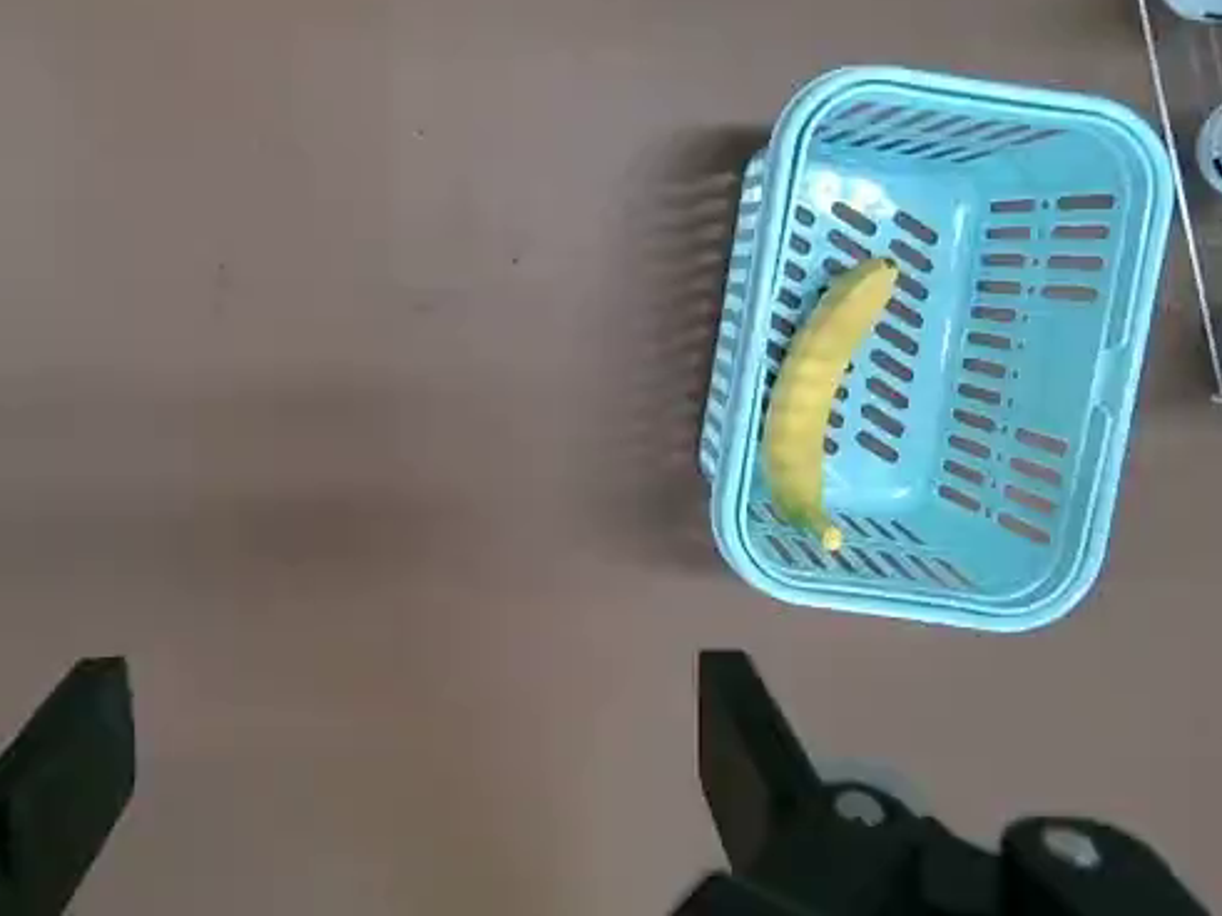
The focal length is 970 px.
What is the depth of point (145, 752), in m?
0.65
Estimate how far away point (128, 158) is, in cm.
62.2
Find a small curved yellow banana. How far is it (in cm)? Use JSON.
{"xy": [822, 392], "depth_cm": 58.8}
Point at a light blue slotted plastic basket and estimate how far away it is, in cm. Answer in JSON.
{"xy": [1108, 344], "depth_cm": 49.1}
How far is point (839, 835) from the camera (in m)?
0.09
